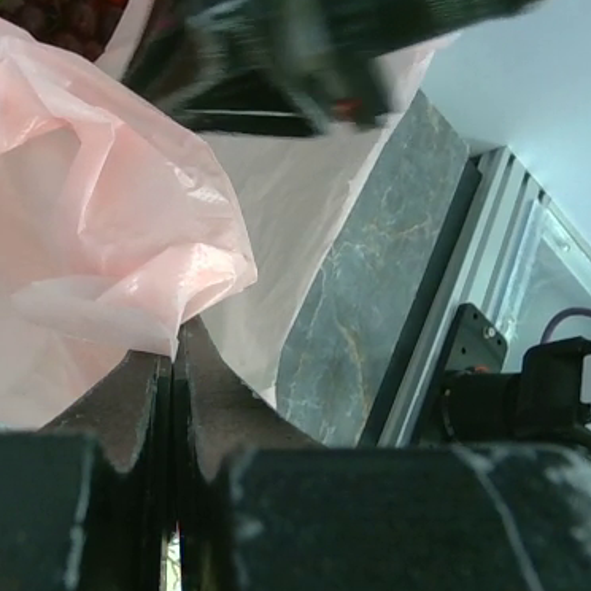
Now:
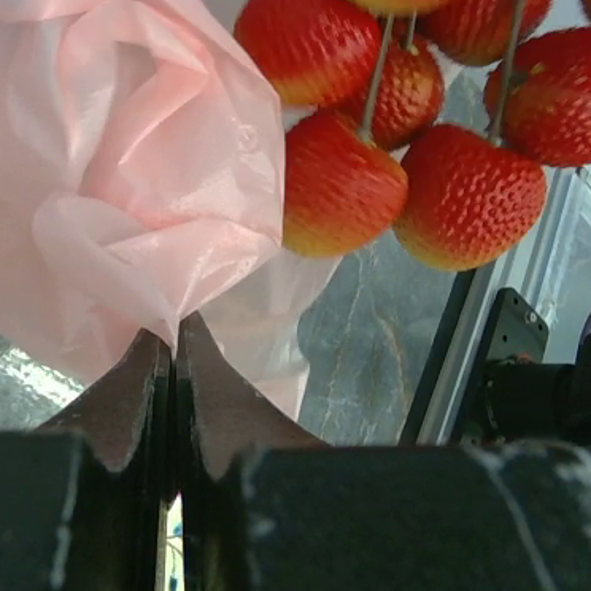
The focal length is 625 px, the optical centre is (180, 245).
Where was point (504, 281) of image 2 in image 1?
[465, 298]
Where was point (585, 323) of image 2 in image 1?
[541, 338]
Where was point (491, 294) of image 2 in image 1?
[452, 309]
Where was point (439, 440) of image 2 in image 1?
[398, 444]
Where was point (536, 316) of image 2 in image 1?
[494, 332]
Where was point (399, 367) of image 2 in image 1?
[359, 374]
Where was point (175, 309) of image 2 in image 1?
moved
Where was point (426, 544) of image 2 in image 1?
on the gripper
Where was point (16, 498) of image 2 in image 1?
on the gripper
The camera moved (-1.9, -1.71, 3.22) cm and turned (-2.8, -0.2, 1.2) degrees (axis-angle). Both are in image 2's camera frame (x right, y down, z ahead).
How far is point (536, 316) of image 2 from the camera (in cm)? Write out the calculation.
Same point in image 1: (494, 332)
Lens distortion: small
Corrected for the turn = (494, 332) rotated by (2.8, 0.2, -1.2) degrees = (496, 295)
Disparity in x = 496 − 536 = -40 px
Pixels from centre = 496 − 180 = 316 px
Depth = (focal length × move right − pixels from centre × move ahead) / disparity = (625 × (-1.9) − 316 × 3.22) / (-40) = (-1187.5 − 1017.52) / (-40) = -2205.02 / (-40) = 55.1 cm
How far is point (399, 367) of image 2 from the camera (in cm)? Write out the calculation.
Same point in image 1: (359, 374)
Lens distortion: small
Corrected for the turn = (359, 374) rotated by (2.8, 0.2, -1.2) degrees = (362, 339)
Disparity in x = 362 − 399 = -37 px
Pixels from centre = 362 − 180 = 182 px
Depth = (focal length × move right − pixels from centre × move ahead) / disparity = (625 × (-1.9) − 182 × 3.22) / (-37) = (-1187.5 − 586.04) / (-37) = -1773.54 / (-37) = 47.9 cm
